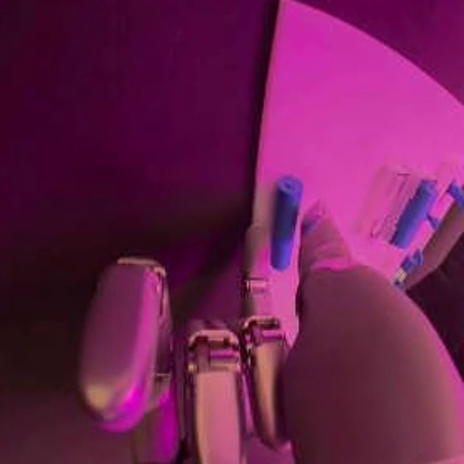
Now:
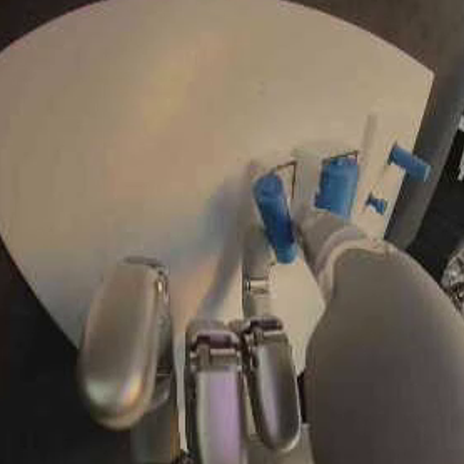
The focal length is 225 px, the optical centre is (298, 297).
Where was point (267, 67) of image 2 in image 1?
[409, 109]
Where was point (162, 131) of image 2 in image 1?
[358, 121]
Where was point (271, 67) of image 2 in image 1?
[410, 109]
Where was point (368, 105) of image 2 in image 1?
[445, 148]
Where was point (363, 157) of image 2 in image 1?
[432, 183]
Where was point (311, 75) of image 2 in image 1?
[425, 121]
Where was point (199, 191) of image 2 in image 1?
[356, 166]
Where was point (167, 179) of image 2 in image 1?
[348, 150]
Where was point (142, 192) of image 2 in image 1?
[335, 151]
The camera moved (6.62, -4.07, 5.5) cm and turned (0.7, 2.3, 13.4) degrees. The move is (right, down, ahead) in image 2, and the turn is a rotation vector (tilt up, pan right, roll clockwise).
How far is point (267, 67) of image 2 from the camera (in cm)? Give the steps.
In image 1: (409, 109)
Lens distortion: too large to triangulate
Depth by eye ≈ 8.8 cm
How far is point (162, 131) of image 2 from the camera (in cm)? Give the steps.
In image 1: (358, 121)
Lens distortion: too large to triangulate
Depth by eye ≈ 7.2 cm
